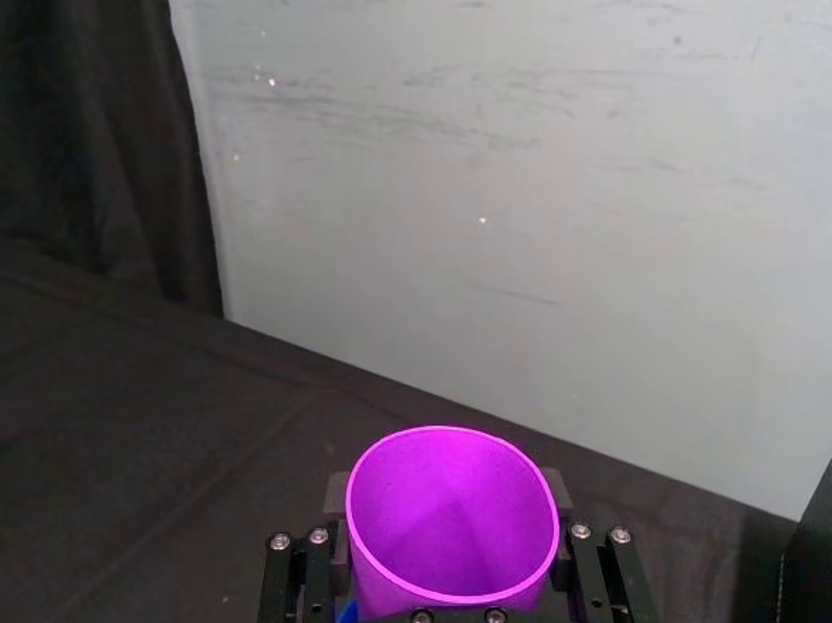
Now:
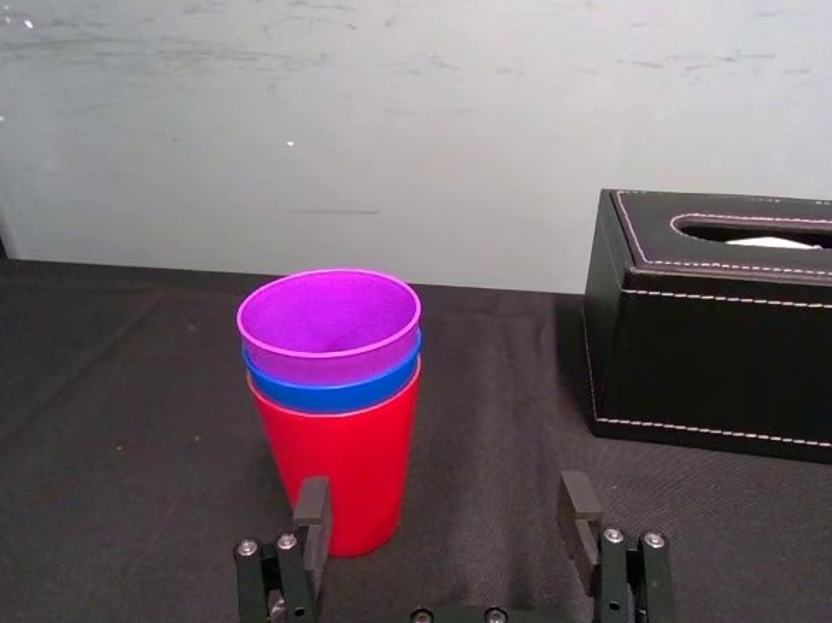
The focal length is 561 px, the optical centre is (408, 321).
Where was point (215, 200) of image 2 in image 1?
[400, 260]
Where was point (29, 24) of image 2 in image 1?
[272, 82]
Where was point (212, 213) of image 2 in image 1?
[395, 271]
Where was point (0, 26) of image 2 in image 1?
[250, 82]
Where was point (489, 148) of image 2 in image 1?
[705, 264]
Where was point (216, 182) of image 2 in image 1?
[404, 244]
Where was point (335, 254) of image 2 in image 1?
[508, 336]
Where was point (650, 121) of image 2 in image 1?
out of view
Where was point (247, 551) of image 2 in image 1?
on the gripper
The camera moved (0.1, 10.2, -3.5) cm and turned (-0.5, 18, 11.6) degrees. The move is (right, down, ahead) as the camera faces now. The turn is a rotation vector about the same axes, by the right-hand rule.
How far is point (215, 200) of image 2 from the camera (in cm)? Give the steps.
Match in image 1: (400, 260)
Lens distortion: small
Without the rotation = (400, 260) rotated by (0.5, -18, -11.6) degrees = (204, 273)
Disparity in y = 273 − 200 = 73 px
Pixels from centre = 273 − 321 = -48 px
Depth = (focal length × move down − pixels from centre × move ahead) ÷ disparity = (561 × 10.2 − (-48) × (-3.5)) ÷ 73 = (5722.2 − 168) ÷ 73 = 5554.2 ÷ 73 = 76.1 cm
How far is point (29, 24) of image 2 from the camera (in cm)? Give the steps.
Match in image 1: (272, 82)
Lens distortion: small
Without the rotation = (272, 82) rotated by (0.5, -18, -11.6) degrees = (5, 95)
Disparity in y = 95 − 24 = 71 px
Pixels from centre = 95 − 321 = -226 px
Depth = (focal length × move down − pixels from centre × move ahead) ÷ disparity = (561 × 10.2 − (-226) × (-3.5)) ÷ 71 = (5722.2 − 791) ÷ 71 = 4931.2 ÷ 71 = 69.5 cm
